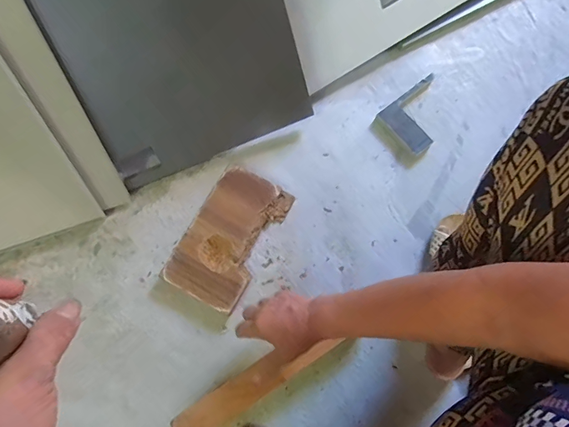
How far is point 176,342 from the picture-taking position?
1.982 feet

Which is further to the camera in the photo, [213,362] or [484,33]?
[484,33]

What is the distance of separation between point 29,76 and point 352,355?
1.951 feet

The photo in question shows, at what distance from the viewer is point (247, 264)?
2.084 ft

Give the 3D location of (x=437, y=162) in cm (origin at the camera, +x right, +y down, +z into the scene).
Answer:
(26.6, -8.8, 68.2)

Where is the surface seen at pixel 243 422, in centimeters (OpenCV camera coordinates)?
(-6.0, 30.4, 57.1)

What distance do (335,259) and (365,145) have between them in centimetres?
21.1

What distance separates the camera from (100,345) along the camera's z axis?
1.976 ft

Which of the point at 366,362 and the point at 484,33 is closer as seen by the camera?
the point at 366,362

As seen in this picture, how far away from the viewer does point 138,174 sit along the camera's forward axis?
25.90 inches

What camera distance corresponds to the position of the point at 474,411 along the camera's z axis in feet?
1.041

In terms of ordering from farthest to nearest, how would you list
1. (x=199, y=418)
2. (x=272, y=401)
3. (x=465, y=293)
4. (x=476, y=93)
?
(x=476, y=93) → (x=272, y=401) → (x=199, y=418) → (x=465, y=293)

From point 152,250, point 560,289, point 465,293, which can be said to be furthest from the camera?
point 152,250

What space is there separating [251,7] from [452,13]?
0.405 metres

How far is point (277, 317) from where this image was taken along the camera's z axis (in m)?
0.468

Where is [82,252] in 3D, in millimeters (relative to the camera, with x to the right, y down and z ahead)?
(-330, 63, 644)

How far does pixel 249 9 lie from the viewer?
65.9 centimetres

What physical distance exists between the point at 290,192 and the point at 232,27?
0.300 metres

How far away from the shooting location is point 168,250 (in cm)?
64.9

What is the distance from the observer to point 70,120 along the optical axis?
56.7 cm

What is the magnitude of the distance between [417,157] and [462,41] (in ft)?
0.895

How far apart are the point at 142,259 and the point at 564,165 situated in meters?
0.569

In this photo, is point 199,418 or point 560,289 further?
point 199,418
